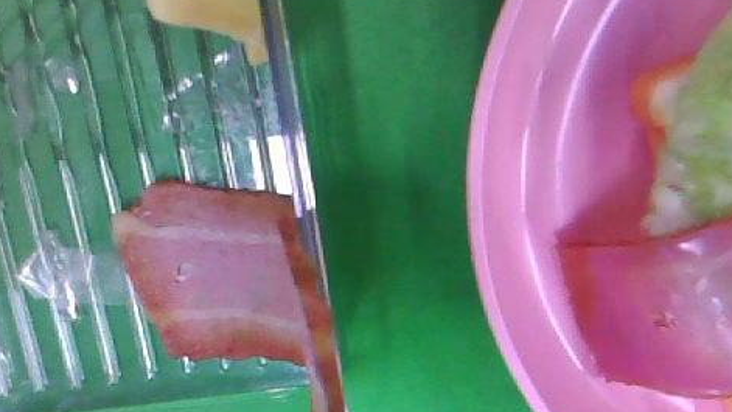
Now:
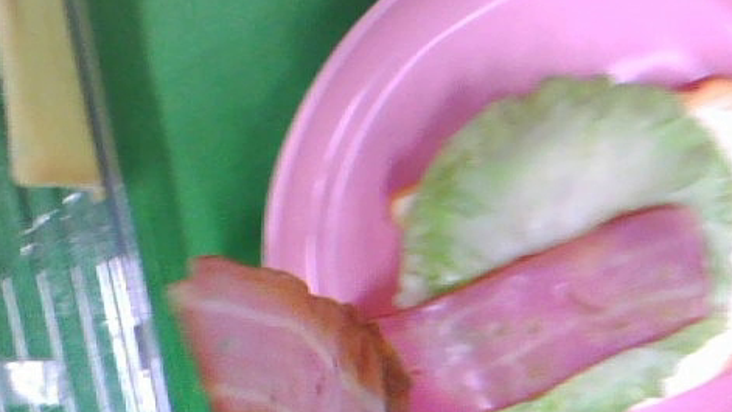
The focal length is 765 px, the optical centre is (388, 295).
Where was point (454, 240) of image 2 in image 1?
out of view
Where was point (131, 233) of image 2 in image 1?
[295, 108]
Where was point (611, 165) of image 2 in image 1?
out of view
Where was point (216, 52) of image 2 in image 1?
out of view
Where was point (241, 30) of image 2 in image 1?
out of view
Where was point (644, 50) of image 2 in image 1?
out of view
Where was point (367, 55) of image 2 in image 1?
out of view
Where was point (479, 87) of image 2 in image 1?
out of view
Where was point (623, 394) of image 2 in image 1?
out of view
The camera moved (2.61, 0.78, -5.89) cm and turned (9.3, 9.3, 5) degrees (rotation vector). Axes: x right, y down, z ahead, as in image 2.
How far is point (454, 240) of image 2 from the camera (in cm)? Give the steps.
Match in image 1: out of view, so can't triangulate
Depth ≈ 24.1 cm
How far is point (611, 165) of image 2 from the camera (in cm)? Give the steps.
Match in image 1: out of view, so can't triangulate
Depth ≈ 24.4 cm
